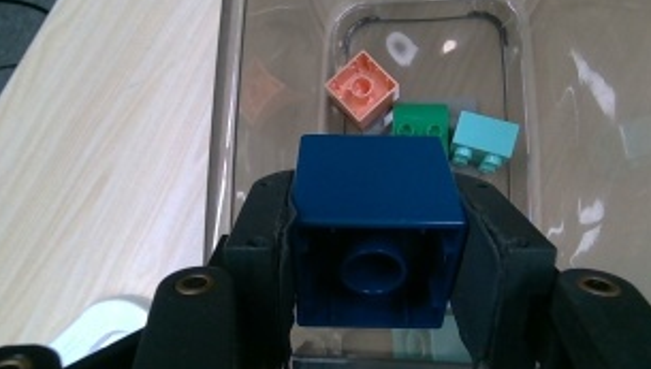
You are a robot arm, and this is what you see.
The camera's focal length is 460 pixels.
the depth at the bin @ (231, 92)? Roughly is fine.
The depth of the bin @ (231, 92) is 17 centimetres.
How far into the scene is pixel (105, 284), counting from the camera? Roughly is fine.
The range from the camera to pixel (105, 284) is 31 centimetres.
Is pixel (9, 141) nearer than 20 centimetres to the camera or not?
No.
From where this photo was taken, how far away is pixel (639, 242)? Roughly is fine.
In this image, the depth of pixel (639, 242) is roughly 17 centimetres.
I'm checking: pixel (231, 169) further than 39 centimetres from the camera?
No.
